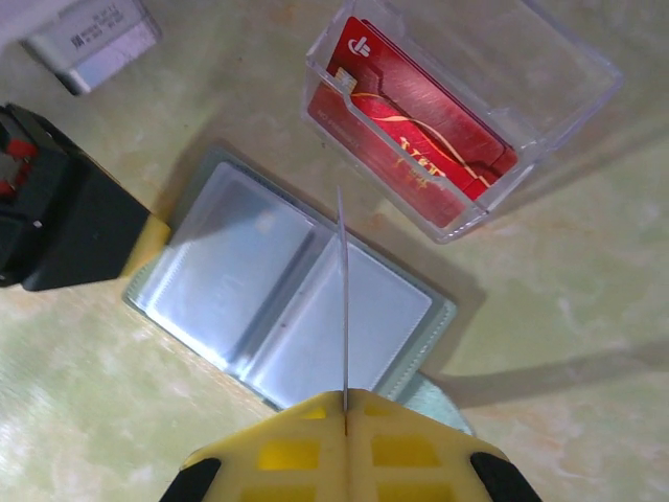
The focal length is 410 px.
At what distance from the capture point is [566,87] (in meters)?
0.204

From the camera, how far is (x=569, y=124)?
0.673 feet

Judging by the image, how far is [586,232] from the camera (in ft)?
0.678

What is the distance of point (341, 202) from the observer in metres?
0.217

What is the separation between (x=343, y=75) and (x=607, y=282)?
0.168 meters

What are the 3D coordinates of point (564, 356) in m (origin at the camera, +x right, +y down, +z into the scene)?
(0.119, 0.054, 0.210)

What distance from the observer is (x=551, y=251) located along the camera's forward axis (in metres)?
0.209

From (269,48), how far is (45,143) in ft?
0.414

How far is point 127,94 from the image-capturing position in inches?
9.11

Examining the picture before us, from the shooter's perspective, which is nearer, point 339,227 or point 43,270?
point 43,270

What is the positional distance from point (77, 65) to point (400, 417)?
6.28 inches

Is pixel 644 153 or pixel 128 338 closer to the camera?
pixel 644 153

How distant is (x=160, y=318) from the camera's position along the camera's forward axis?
0.232 meters

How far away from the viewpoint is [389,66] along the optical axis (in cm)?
17.2

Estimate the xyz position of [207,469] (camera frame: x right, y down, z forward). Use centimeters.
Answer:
(-1.9, 3.3, 6.1)

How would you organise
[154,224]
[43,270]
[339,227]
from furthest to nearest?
[339,227] > [154,224] > [43,270]

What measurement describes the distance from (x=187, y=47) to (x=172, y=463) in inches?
9.43

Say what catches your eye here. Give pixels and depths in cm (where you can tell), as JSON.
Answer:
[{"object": "red card", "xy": [418, 126], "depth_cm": 17.9}, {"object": "clear box", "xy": [545, 74]}, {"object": "card holder", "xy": [246, 282], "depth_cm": 21.8}, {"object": "thin card", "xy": [345, 312], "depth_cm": 21.3}]
